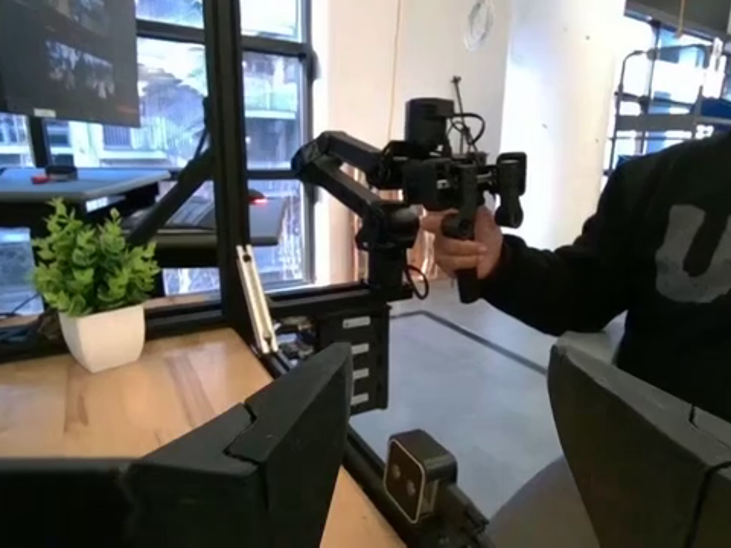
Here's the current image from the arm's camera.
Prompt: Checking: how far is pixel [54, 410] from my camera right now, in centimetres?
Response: 47.9 cm

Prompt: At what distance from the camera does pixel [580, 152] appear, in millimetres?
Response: 3062 mm

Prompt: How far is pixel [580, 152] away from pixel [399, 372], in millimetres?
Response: 1854 mm

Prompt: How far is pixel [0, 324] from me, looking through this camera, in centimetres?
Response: 62.0 cm

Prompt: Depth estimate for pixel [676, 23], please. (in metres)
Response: 3.560 m

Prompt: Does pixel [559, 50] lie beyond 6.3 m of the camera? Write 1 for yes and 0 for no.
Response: 0

